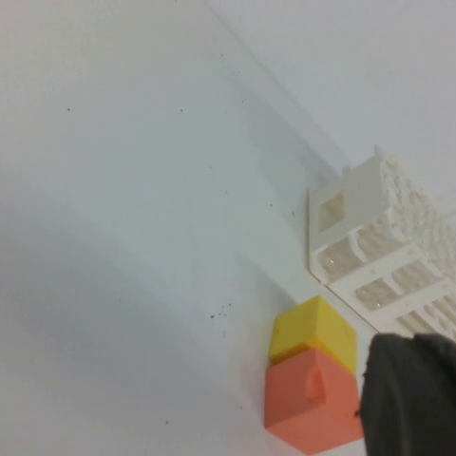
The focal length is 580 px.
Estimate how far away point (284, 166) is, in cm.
48.5
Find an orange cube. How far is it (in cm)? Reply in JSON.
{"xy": [312, 391], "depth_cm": 28.0}
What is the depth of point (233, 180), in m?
0.409
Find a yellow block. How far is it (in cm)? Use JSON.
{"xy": [313, 325], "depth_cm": 31.1}
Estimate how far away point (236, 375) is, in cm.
29.1
